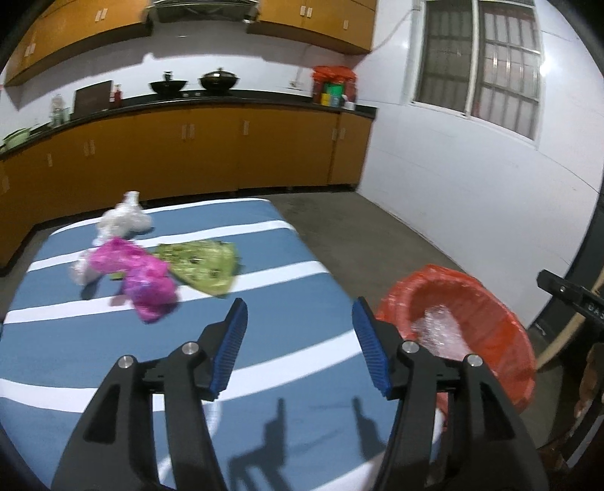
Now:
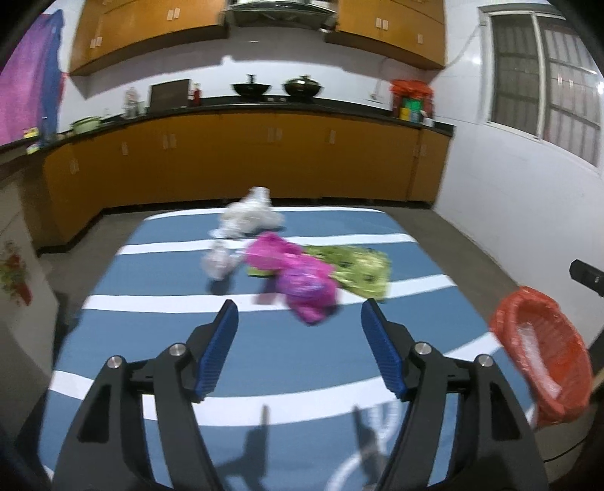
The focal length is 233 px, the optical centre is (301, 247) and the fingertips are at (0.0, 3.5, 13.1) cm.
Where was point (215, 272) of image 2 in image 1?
[78, 279]
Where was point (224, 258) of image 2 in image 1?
[83, 266]
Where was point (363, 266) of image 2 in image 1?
[210, 261]
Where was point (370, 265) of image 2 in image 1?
[217, 258]
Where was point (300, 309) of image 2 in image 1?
[138, 309]
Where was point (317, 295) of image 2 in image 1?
[143, 294]
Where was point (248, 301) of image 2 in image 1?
[105, 304]
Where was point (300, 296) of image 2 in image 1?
[133, 296]
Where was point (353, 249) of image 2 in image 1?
[203, 243]
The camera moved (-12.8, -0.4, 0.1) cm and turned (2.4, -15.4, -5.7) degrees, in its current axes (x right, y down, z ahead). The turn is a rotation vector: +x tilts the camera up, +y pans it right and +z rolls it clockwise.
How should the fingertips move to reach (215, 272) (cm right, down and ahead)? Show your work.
Match in image 1: (78, 279)
Lens distortion: too large to triangulate
Estimated depth ≈ 25.5 cm
Right of the camera ≈ -10.0 cm
Down from the camera ≈ 2.9 cm
From the fingertips = (right, down, depth) - fingertips = (-10.0, 2.9, 25.5) - (0.0, 3.5, 13.1) = (-10.0, -0.6, 12.4) cm
If I closed now, would that point be between the fingertips? no
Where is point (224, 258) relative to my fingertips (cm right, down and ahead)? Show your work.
Match in image 1: (83, 266)
Lens distortion: too large to triangulate
Estimated depth ≈ 26.3 cm
Right of the camera ≈ -9.0 cm
Down from the camera ≈ 1.3 cm
From the fingertips = (right, down, depth) - fingertips = (-9.0, 1.3, 26.3) - (0.0, 3.5, 13.1) = (-9.0, -2.2, 13.2) cm
If I closed now, would that point be between the fingertips? no
